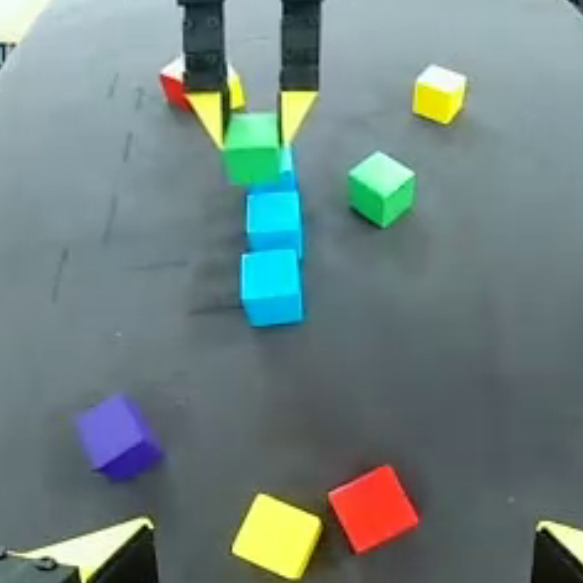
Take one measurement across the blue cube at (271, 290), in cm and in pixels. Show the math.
Physical span ≈ 4.0 cm
Endpoints: (267, 250), (275, 324)
Span in pixels = √((275 − 267)² + (324 − 250)²) = 74 px
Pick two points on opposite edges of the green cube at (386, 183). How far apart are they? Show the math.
Physical span ≈ 4.0 cm
Endpoints: (358, 212), (403, 167)
Span in pixels = √((403 − 358)² + (212 − 167)²) = 64 px
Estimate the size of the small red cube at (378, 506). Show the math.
Physical span ≈ 3.0 cm
Endpoints: (341, 525), (403, 494)
Span in pixels = √((403 − 341)² + (525 − 494)²) = 69 px
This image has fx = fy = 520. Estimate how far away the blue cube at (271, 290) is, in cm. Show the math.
Depth = focal length × physical span ÷ span in pixels = 520 × 4.0 ÷ 74 = 28.1 cm
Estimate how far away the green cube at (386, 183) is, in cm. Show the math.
Depth = focal length × physical span ÷ span in pixels = 520 × 4.0 ÷ 64 = 32.5 cm
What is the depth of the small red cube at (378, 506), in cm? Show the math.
Depth = focal length × physical span ÷ span in pixels = 520 × 3.0 ÷ 69 = 22.6 cm
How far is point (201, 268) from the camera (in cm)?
31.3
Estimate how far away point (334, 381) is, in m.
0.277
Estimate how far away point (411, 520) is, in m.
0.215
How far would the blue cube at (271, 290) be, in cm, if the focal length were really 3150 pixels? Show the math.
Depth = focal length × physical span ÷ span in pixels = 3150 × 4.0 ÷ 74 = 170.3 cm
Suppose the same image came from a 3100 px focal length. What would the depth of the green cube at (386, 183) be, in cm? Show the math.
Depth = focal length × physical span ÷ span in pixels = 3100 × 4.0 ÷ 64 = 193.8 cm
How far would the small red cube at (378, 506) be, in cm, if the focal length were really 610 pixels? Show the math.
Depth = focal length × physical span ÷ span in pixels = 610 × 3.0 ÷ 69 = 26.5 cm
